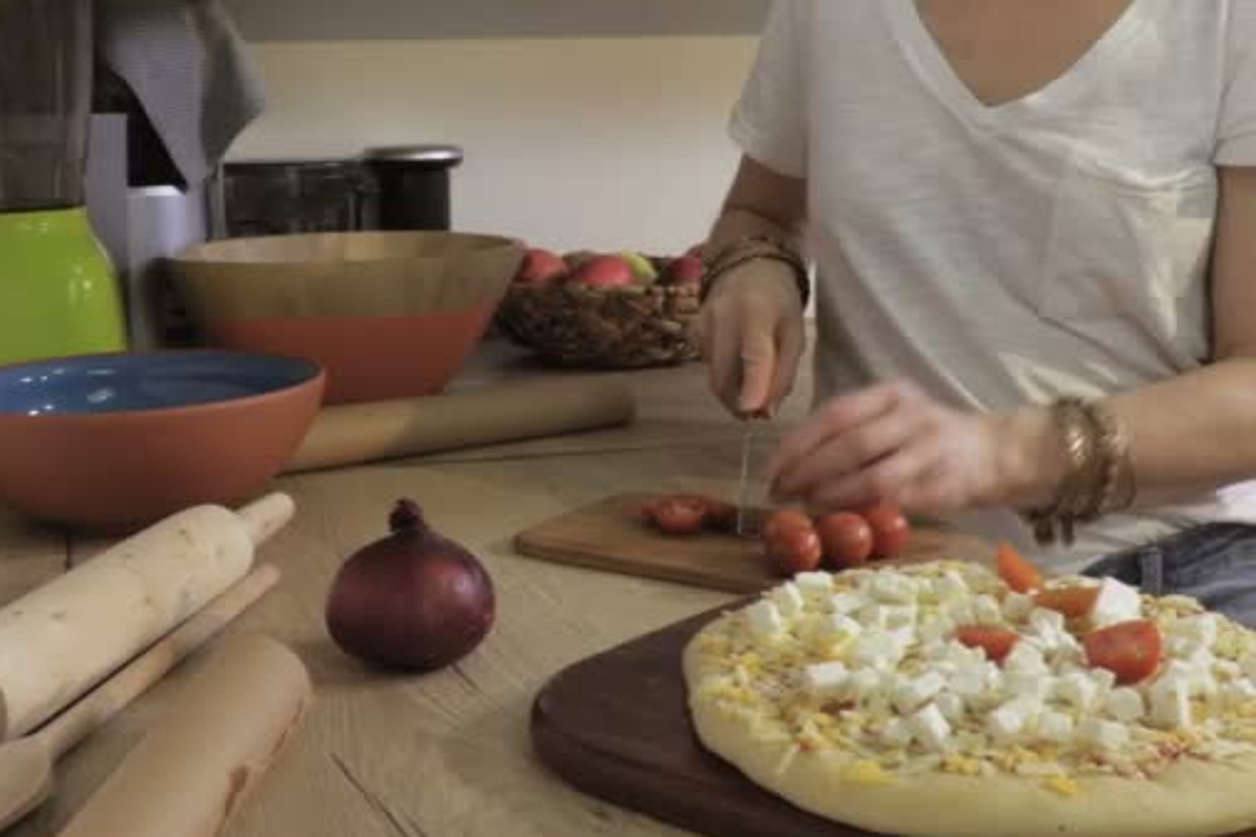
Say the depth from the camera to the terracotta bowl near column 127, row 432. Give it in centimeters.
141.9 cm.
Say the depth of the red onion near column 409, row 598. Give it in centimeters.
123.1 cm.
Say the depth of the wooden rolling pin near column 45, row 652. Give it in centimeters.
116.0 cm.
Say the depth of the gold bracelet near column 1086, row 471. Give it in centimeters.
139.3 cm.
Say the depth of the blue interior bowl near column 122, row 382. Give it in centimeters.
160.3 cm.
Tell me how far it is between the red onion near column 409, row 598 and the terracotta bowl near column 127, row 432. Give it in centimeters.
26.5 cm.
